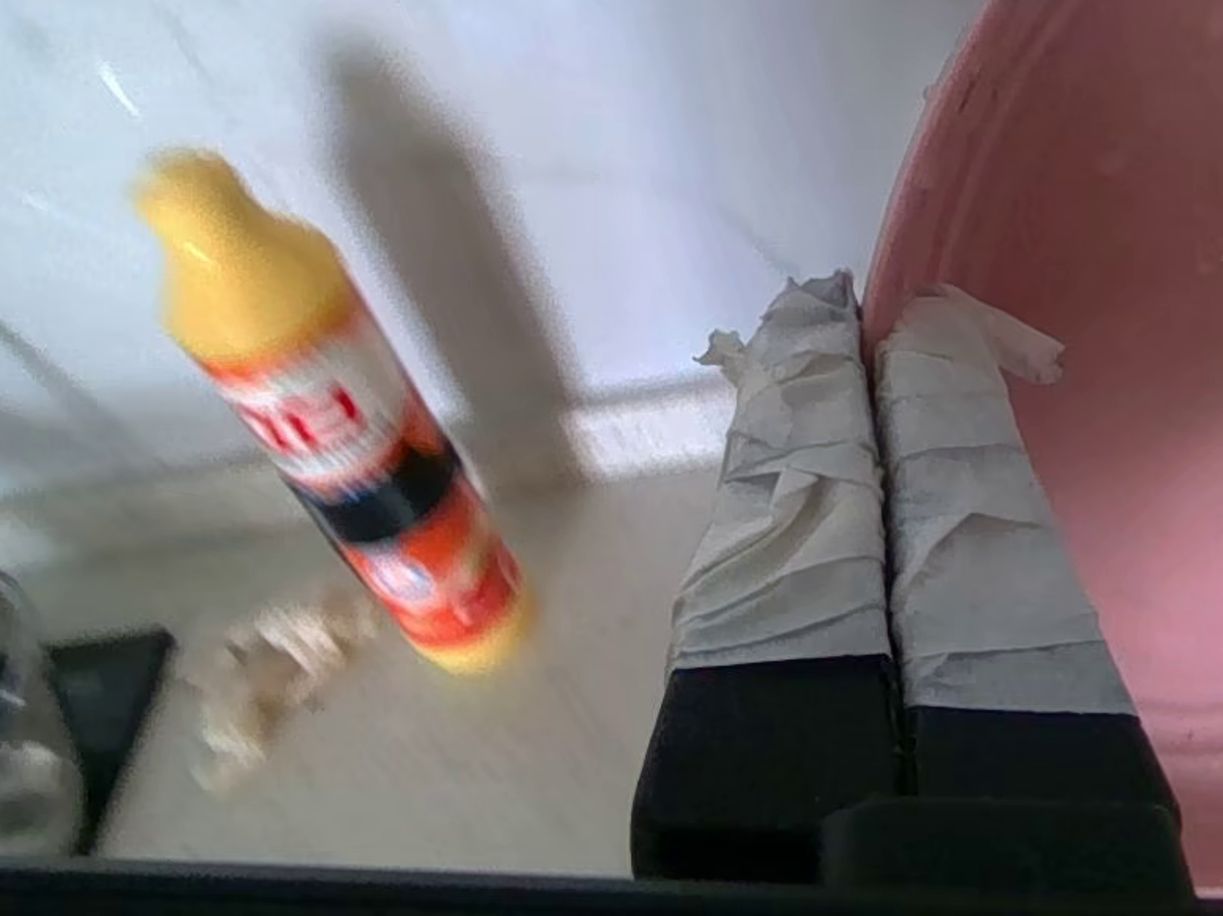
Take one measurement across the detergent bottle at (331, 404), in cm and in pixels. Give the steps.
Actual span ≈ 5.3 cm
Edge pixels: (268, 453), (396, 355)
Apparent span = √((396 - 268)² + (453 - 355)²) = 161 px
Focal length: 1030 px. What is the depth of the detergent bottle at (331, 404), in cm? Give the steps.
Depth = focal length · actual span / apparent span = 1030 · 5.3 / 161 = 33.9 cm
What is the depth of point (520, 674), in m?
0.439
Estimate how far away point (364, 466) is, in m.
0.362
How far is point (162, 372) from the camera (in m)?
0.494
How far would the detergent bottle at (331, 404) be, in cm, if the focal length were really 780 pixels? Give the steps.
Depth = focal length · actual span / apparent span = 780 · 5.3 / 161 = 25.7 cm
